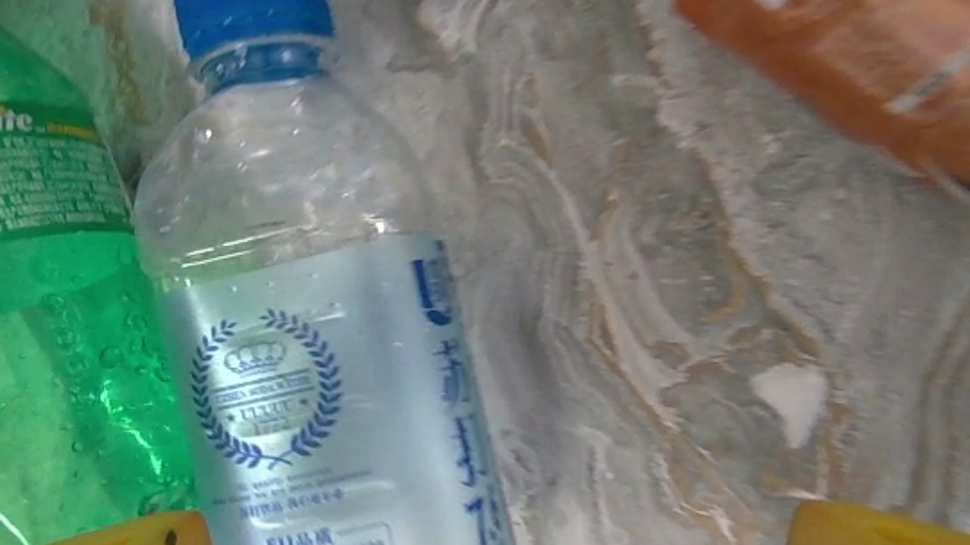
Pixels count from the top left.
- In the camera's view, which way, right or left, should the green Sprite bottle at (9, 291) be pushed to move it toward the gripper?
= right
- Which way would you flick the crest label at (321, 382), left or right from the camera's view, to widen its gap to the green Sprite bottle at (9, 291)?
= right
